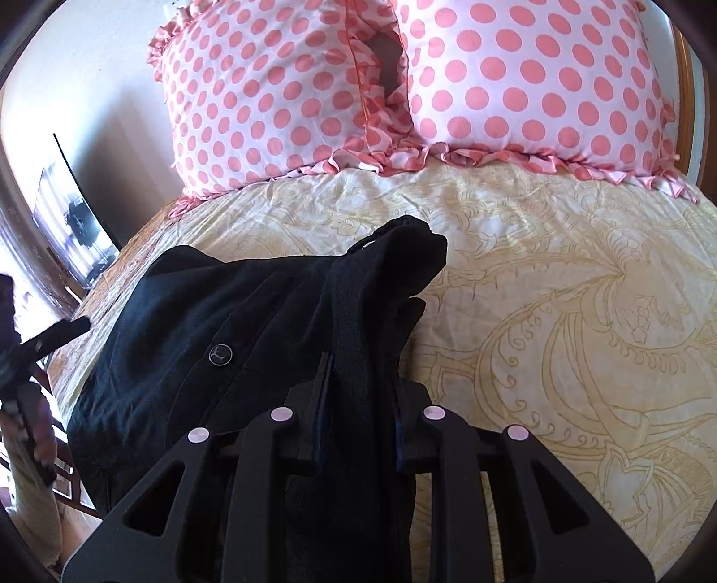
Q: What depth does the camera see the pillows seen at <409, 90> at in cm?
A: 29
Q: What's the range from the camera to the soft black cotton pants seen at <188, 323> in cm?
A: 16
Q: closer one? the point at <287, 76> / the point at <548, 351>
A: point at <548, 351>
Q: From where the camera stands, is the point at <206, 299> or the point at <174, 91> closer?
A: point at <206, 299>
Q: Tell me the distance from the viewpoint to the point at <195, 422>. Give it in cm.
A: 10
